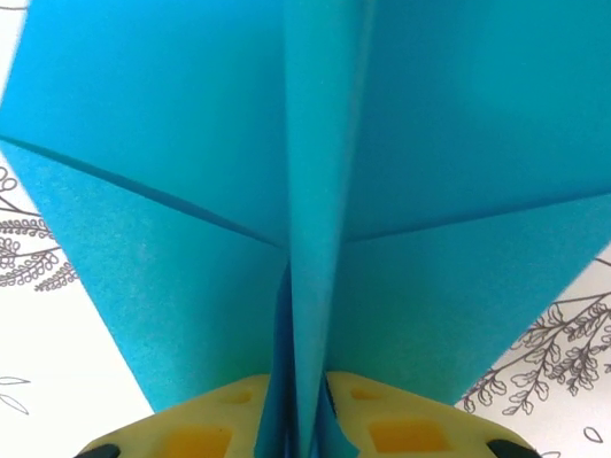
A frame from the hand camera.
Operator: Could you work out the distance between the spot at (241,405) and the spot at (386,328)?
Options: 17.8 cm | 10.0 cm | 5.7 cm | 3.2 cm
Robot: 3.2 cm
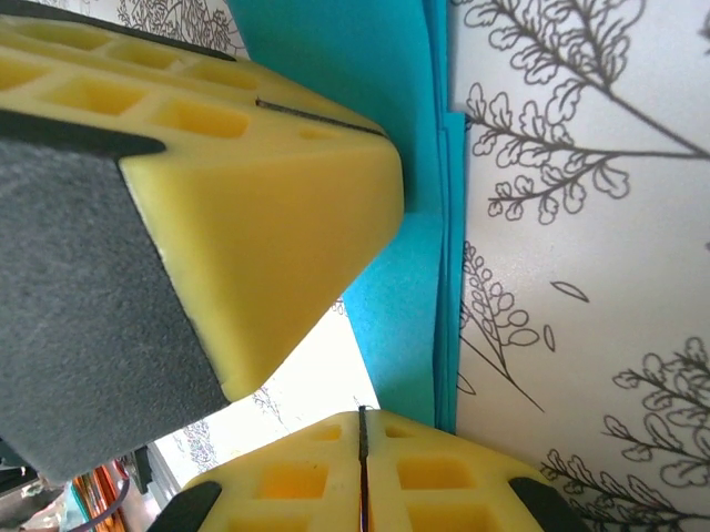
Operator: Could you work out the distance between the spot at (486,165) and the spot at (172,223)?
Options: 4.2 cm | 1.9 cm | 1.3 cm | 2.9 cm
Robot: 4.2 cm
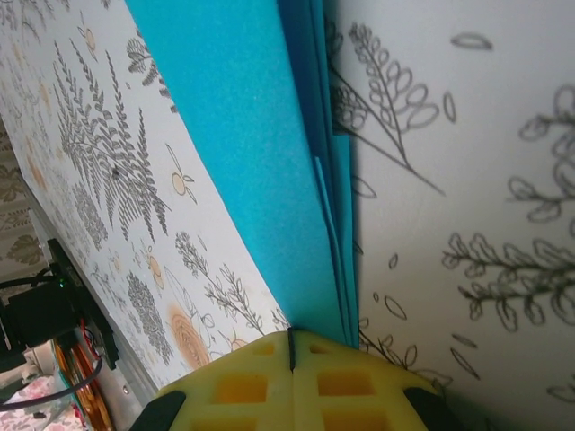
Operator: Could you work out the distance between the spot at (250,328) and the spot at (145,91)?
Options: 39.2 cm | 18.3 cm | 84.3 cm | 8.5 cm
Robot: 8.5 cm
